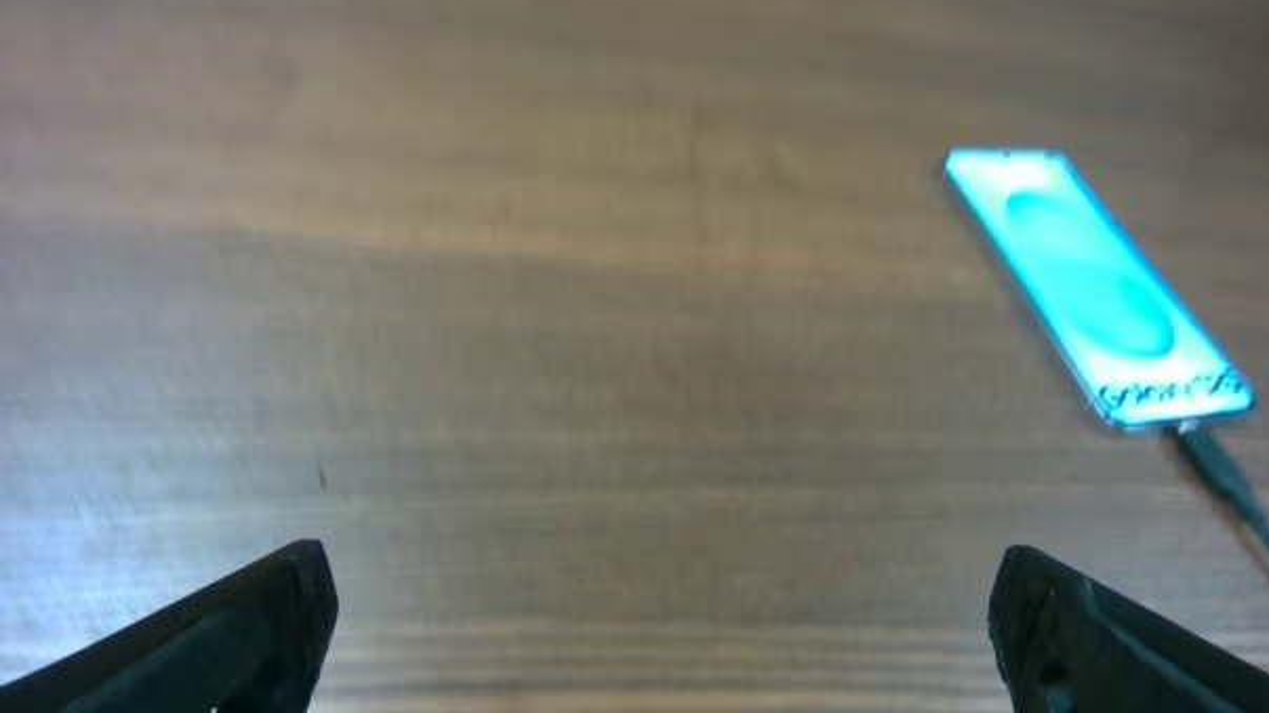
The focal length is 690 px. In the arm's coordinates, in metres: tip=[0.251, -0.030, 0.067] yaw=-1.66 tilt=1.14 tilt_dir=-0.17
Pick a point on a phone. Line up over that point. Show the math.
Phone: at (1152, 369)
Going straight down, the gripper lands at: (606, 697)
Offset right in the picture ≈ 0.193 m
Offset up in the picture ≈ 0.117 m
Picture right, in the arm's axes = (cos(yaw), sin(yaw)) = (cos(-1.66), sin(-1.66)) = (-0.089, -0.996)
Picture up, in the arm's axes = (-sin(yaw), cos(yaw)) = (0.996, -0.089)
Move = offset right × picture right + offset up × picture up = 0.193 × (-0.089, -0.996) + 0.117 × (0.996, -0.089) = (0.099, -0.203) m
New position = tip + move = (0.251, -0.030) + (0.099, -0.203) = (0.350, -0.233) m
Distance to move = √(0.099² + (-0.203)²) = 0.226 m
Lined up before the move (within 0.02 m)? 0.226 ≥ 0.02, so no
